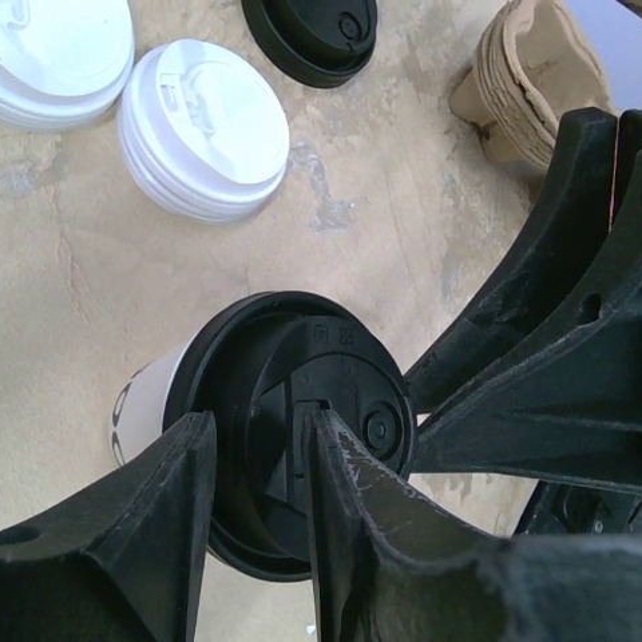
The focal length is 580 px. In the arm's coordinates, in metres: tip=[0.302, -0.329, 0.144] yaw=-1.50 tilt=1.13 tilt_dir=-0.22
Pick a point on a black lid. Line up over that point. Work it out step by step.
Black lid: pixel (313, 34)
Going straight down, the gripper lands at: (254, 424)
Offset right in the image ~ 0.083 m
Offset up in the image ~ 0.221 m
Image right, in the arm's axes = (cos(yaw), sin(yaw)) = (cos(-1.50), sin(-1.50)) = (0.071, -0.997)
Image up, in the arm's axes = (-sin(yaw), cos(yaw)) = (0.997, 0.071)
Move = offset right * image right + offset up * image up = 0.083 * (0.071, -0.997) + 0.221 * (0.997, 0.071) = (0.226, -0.067) m
Goal = tip + move = (0.302, -0.329) + (0.226, -0.067) = (0.528, -0.396) m
Length of the move = sqrt(0.226**2 + (-0.067)**2) = 0.236 m
Already lined up (within 0.02 m)? 0.236 >= 0.02, so no
